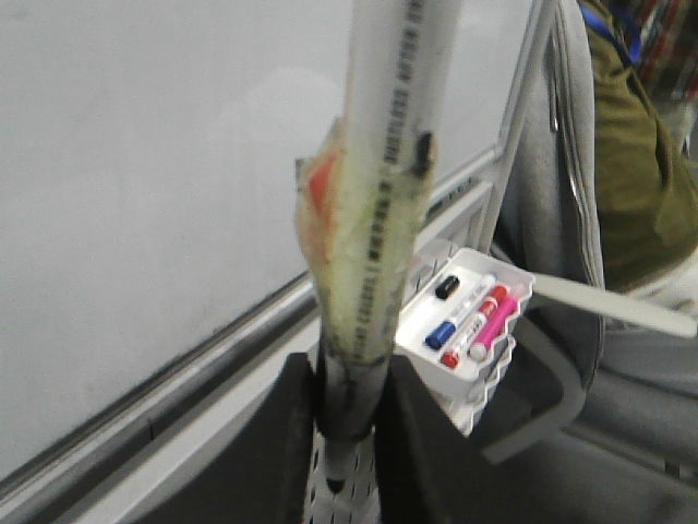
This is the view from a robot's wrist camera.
Input: How far is the point at 87,409 from me, looking through this camera? Tell me briefly.
Output: Looks like 0.186m.
Input: What is the depth value of the point at 84,264? Tell me briefly.
Output: Depth: 0.165m.
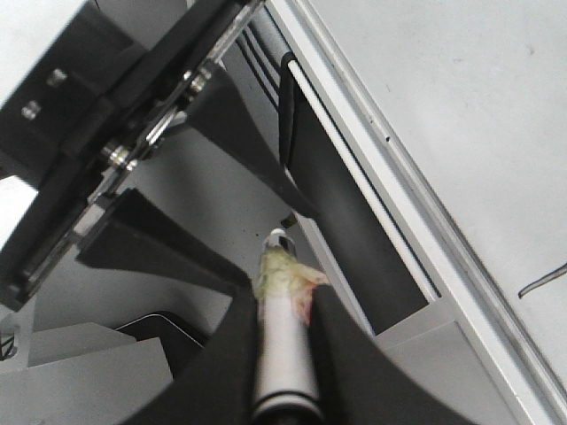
Input: How far is the point at 522,162 from me, looking through this camera? Tell me briefly.
Output: Looks like 0.212m.
Input: What is the depth value of the point at 398,193? Tell me briefly.
Output: Depth: 0.355m.
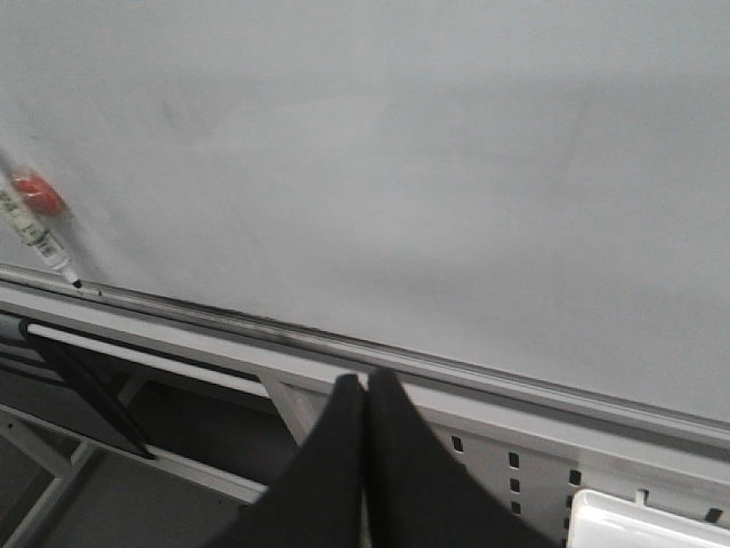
Input: How far is the point at 32,270 from me, looking through this camera? Tell me briefly.
Output: Looks like 0.447m.
Input: What is the depth value of the point at 580,159? Tell me briefly.
Output: Depth: 0.192m.
